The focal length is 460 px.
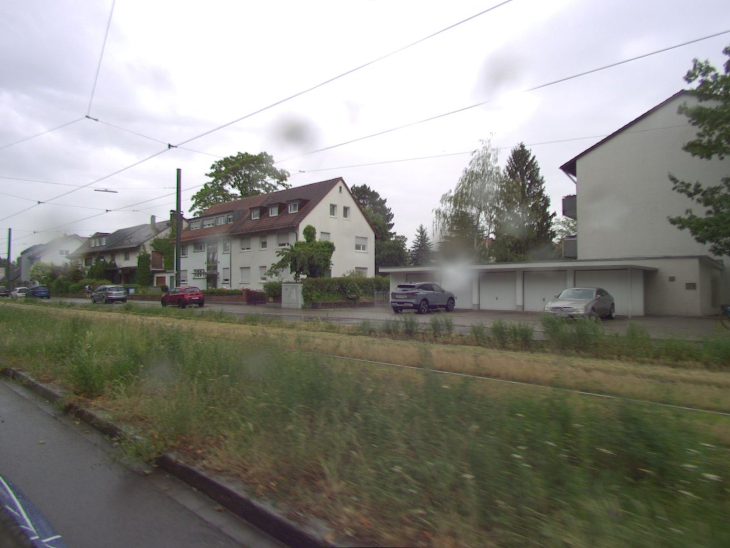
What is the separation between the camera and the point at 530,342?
422 inches

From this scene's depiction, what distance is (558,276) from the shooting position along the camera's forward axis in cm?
2329

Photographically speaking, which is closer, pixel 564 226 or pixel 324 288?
pixel 324 288

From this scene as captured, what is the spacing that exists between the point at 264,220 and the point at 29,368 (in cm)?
3685

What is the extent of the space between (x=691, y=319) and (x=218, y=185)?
73.9m

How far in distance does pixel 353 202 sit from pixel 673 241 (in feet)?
84.6

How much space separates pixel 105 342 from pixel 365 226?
35.7 meters

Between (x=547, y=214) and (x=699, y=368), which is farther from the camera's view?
(x=547, y=214)

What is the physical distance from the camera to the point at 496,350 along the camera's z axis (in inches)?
407

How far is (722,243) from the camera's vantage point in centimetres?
1911

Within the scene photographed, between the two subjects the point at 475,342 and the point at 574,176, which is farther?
the point at 574,176

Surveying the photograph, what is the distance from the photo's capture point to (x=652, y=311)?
2038cm

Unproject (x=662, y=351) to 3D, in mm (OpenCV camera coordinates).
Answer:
(5950, 1510, 8968)

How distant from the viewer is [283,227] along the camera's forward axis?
38.7 meters

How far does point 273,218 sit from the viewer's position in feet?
137

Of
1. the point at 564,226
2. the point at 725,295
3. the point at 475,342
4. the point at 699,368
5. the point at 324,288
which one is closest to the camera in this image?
the point at 699,368

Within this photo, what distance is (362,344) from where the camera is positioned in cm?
1169

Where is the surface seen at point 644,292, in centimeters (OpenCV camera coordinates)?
(1280, 85, 2059)

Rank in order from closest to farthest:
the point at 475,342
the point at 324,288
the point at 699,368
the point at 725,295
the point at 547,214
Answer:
the point at 699,368
the point at 475,342
the point at 725,295
the point at 324,288
the point at 547,214

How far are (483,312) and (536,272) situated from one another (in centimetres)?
383

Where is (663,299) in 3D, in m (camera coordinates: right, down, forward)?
(13.35, 1.13, 20.06)

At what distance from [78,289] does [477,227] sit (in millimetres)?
50673

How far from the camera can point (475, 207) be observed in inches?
1738
